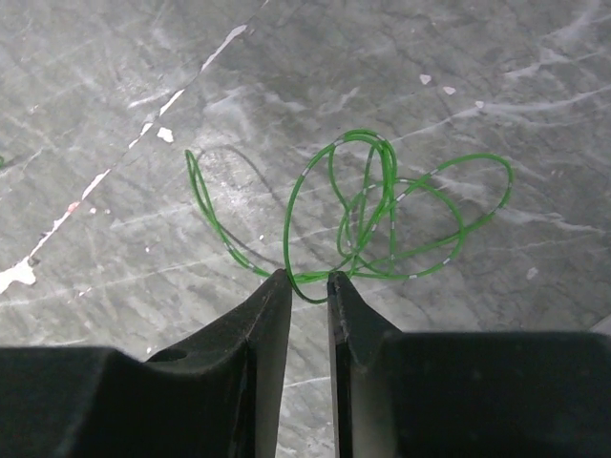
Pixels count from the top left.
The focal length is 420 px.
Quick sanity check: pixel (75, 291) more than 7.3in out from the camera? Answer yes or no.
yes
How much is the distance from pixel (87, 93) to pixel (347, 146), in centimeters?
It's about 13.2cm.
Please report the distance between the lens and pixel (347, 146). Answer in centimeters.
18.0cm.
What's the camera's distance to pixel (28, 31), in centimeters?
Around 20.8cm.
